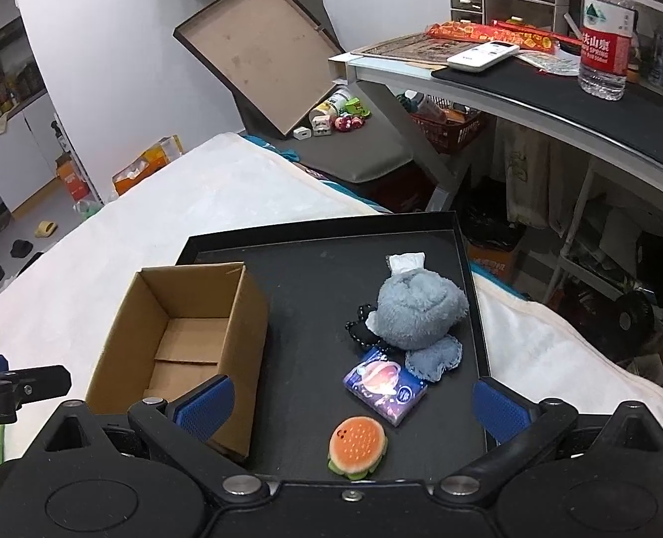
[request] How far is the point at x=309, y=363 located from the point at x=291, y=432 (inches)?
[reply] Around 3.2 inches.
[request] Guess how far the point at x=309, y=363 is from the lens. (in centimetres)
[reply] Around 40.0 centimetres.
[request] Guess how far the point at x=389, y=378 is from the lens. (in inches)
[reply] Maybe 13.7 inches.
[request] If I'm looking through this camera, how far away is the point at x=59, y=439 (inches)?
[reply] It's roughly 2.6 inches from the lens.
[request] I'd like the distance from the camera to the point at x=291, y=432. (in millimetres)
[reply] I'd say 347 millimetres.
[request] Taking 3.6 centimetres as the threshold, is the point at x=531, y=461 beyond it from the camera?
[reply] Yes.
